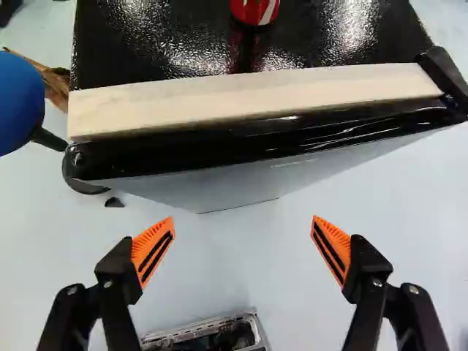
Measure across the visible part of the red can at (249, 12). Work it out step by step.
True span ≈ 5.4 cm
Opposite edges: (231, 12), (277, 12)
Span in pixels = 277 - 231 = 46 px
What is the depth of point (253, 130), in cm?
18.1
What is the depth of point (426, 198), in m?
1.089
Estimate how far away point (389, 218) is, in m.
1.034
